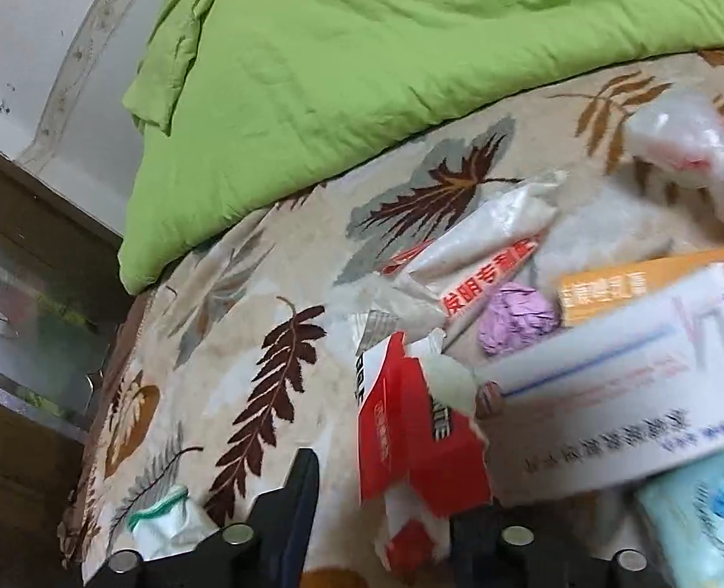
pixel (623, 381) ↔ pixel (244, 422) distance (cm): 23.1
lens-to-pixel (244, 422) distance (cm): 24.9
z offset pixel (490, 215) from pixel (623, 381) (cm): 6.4
nearer item, pixel (684, 536) vs pixel (172, 162): pixel (684, 536)
pixel (663, 102) z-depth (cm): 12.0
pixel (623, 219) z-depth (cm): 15.7
distance pixel (623, 219) to pixel (663, 102) (cm): 6.4
